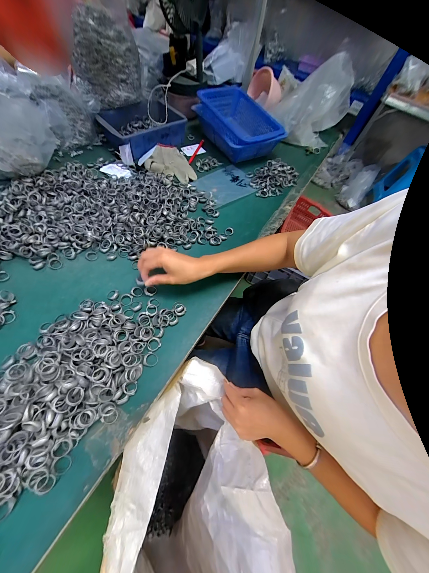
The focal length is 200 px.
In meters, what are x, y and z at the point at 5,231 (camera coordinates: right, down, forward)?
(-0.450, -0.119, 0.423)

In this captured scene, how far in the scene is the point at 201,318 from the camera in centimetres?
39.3

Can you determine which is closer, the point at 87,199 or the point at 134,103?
the point at 87,199

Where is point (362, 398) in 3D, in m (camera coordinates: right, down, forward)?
(0.149, 0.112, 0.198)

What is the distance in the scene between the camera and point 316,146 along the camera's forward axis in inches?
30.04

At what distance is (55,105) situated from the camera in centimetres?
57.2

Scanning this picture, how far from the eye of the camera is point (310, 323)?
26.2cm

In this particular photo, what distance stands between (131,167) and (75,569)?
1.325m

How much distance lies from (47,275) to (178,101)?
2.616ft

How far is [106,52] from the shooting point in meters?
0.569

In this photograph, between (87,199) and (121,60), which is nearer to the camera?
(87,199)

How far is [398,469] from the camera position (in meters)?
0.168

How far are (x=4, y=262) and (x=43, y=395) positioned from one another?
1.029 ft

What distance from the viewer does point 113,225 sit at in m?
0.450

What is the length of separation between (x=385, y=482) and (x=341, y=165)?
241.4 cm

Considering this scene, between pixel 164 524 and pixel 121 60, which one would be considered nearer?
pixel 121 60

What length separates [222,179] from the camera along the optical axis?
62.3 cm

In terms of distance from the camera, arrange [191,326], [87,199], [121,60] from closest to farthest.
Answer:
[191,326]
[87,199]
[121,60]

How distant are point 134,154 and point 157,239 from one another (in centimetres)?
37.7

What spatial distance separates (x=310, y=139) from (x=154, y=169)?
0.658 meters

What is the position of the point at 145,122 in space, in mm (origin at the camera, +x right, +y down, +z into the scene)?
(-249, -593, 710)

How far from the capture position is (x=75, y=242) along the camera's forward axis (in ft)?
1.426

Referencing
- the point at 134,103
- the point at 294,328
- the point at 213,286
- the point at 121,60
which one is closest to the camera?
the point at 294,328
